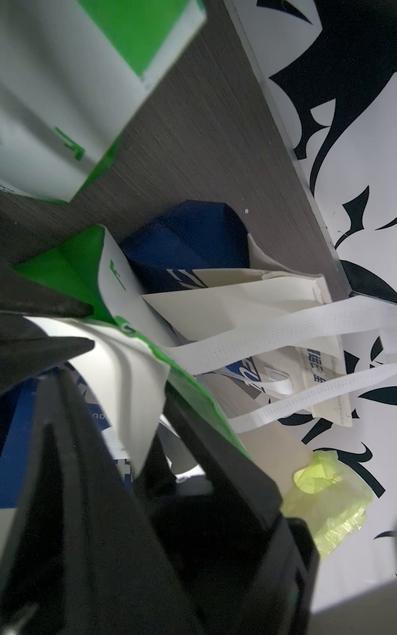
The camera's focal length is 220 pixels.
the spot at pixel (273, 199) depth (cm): 37.9
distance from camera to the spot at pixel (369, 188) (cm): 36.0
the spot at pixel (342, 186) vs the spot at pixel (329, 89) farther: spot at pixel (342, 186)
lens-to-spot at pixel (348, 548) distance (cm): 43.4
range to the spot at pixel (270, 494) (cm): 8.1
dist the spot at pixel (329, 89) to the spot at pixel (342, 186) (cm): 14.1
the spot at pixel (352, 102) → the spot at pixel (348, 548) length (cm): 74.2
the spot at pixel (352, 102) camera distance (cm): 27.7
